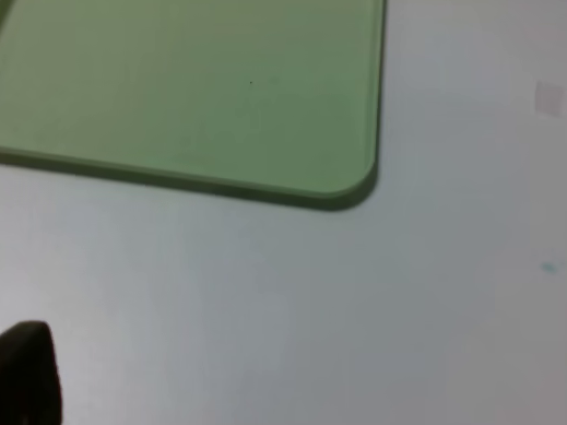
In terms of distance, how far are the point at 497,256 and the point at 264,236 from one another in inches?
5.52

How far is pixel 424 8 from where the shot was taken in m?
0.504

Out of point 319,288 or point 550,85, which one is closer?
point 319,288

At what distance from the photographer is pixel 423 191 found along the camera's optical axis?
421 mm

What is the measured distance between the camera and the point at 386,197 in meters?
0.417

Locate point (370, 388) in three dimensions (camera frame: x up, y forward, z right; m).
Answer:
(-0.093, 0.356, 0.046)

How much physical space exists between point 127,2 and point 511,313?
33.4cm

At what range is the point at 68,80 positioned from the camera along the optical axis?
43.9 cm

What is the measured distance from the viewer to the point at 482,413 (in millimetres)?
355

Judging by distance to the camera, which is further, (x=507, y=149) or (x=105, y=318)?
(x=507, y=149)

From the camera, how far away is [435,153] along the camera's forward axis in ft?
1.433

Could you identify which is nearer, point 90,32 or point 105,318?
point 105,318

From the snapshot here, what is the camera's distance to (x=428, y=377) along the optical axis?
1.187 ft

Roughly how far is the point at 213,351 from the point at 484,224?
0.183m

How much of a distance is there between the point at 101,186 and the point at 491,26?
0.309 meters

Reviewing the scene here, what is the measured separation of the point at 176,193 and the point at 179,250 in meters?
0.039

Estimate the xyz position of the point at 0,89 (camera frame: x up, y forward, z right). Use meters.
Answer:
(0.080, 0.431, -0.182)

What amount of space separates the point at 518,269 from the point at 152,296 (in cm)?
21.5

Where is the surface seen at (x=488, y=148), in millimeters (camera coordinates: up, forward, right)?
(43, 442, 136)

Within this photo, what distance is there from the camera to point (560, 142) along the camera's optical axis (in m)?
0.449

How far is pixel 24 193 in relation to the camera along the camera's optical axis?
39.6 centimetres
